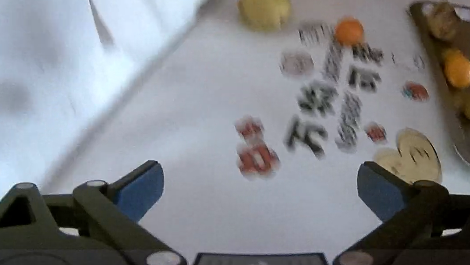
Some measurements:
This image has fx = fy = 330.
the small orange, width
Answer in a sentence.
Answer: I'd put it at 3.4 cm.
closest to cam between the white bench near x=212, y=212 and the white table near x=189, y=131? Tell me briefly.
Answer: Closer: the white bench
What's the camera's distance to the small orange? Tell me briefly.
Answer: About 35.3 cm from the camera.
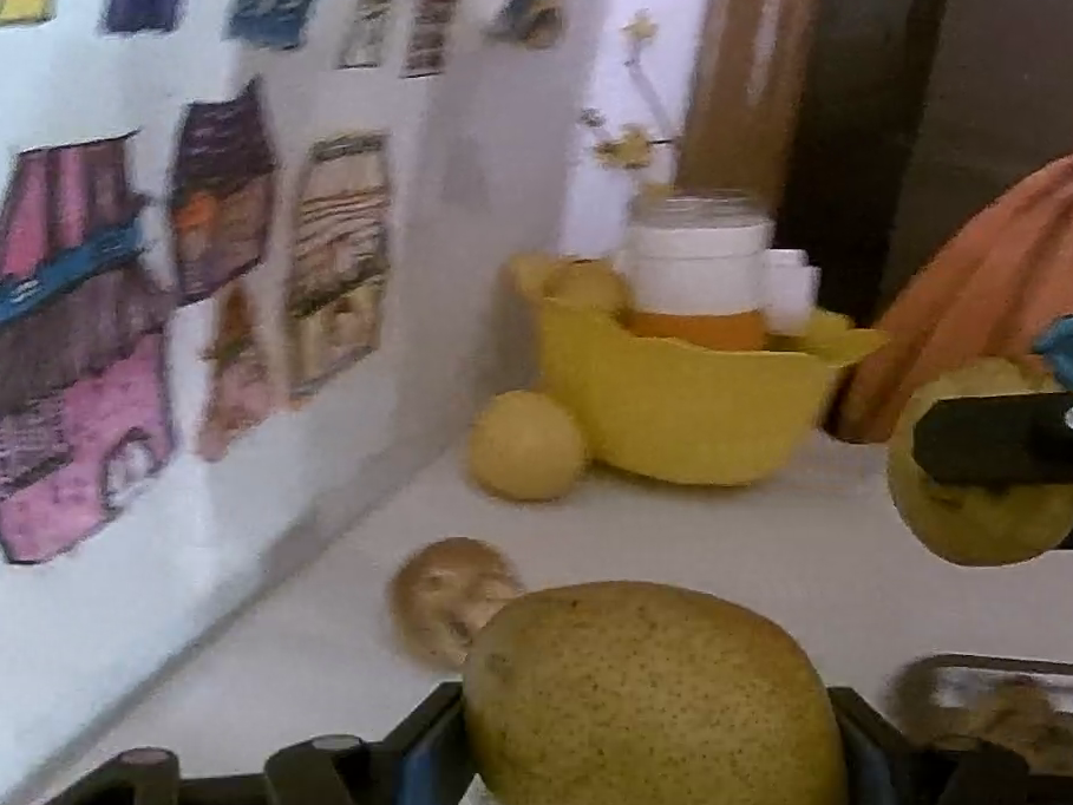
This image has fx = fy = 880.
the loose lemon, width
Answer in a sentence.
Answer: I'd put it at 6.2 cm.
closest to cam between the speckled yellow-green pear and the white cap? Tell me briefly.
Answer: Closer: the speckled yellow-green pear
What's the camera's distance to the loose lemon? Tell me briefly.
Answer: About 43.8 cm from the camera.
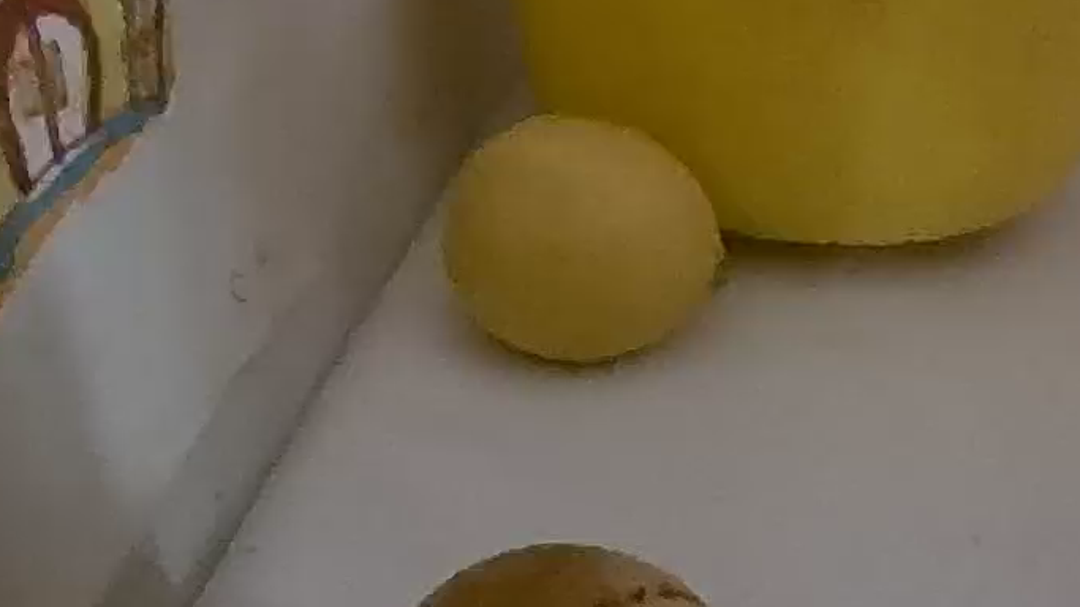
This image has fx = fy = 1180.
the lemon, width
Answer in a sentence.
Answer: I'd put it at 6.2 cm.
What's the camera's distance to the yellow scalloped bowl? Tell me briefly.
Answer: About 24.9 cm from the camera.
